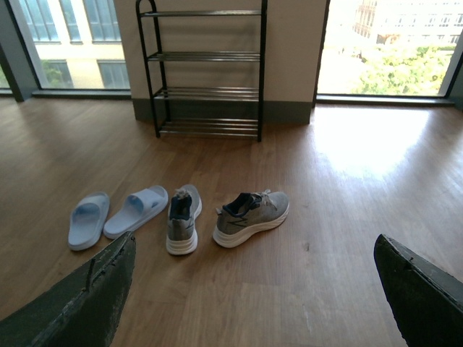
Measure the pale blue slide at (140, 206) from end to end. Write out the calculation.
Physical size ≈ 22.0 cm
Endpoints: (103, 233), (164, 190)
Apparent size = √((164 − 103)² + (233 − 190)²) = 75 px
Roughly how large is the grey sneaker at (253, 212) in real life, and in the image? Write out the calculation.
Physical size ≈ 24.6 cm
Endpoints: (213, 232), (287, 196)
Apparent size = √((287 − 213)² + (232 − 196)²) = 82 px
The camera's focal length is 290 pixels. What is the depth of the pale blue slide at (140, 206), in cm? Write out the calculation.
Depth = focal length × physical size ÷ apparent size = 290 × 22.0 ÷ 75 = 85.1 cm
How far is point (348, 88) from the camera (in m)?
1.84
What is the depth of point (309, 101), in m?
1.38
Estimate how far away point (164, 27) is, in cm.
125.4
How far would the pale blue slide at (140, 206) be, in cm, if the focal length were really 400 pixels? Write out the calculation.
Depth = focal length × physical size ÷ apparent size = 400 × 22.0 ÷ 75 = 117.3 cm
